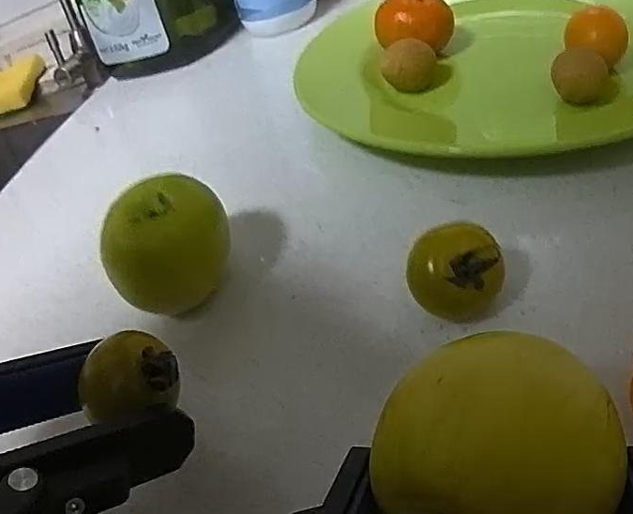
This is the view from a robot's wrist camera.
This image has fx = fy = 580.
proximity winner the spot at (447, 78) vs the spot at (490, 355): spot at (490, 355)
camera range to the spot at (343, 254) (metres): 0.214
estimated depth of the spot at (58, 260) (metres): 0.279
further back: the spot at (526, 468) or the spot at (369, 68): spot at (369, 68)
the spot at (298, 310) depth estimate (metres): 0.200
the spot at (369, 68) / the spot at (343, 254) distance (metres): 0.132
